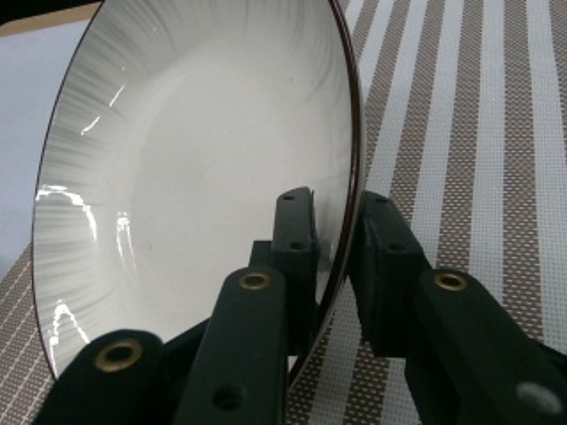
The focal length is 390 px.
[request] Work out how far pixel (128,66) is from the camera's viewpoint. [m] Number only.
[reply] 0.185
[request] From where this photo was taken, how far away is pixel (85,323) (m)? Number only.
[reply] 0.168
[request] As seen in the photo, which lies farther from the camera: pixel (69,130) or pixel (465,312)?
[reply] pixel (69,130)
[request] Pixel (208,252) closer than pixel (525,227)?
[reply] no
